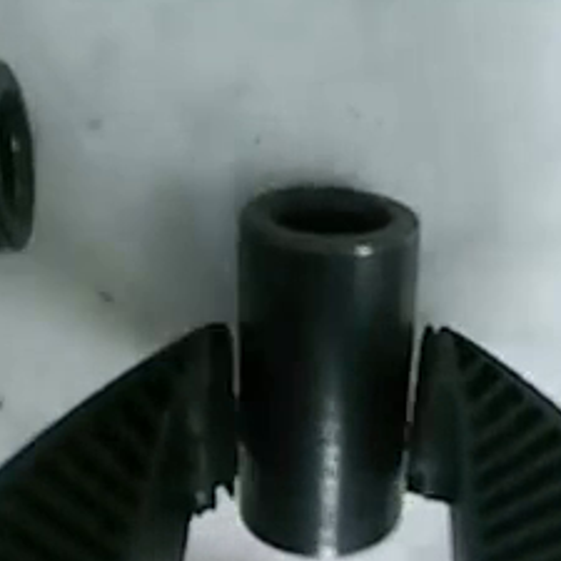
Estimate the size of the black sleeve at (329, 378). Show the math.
Physical size ≈ 4.3 cm
Edge pixels: (329, 185), (329, 557)
Size in pixels = 557 - 185 = 372 px
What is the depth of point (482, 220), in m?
0.133
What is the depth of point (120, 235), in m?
0.132
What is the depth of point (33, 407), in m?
0.138
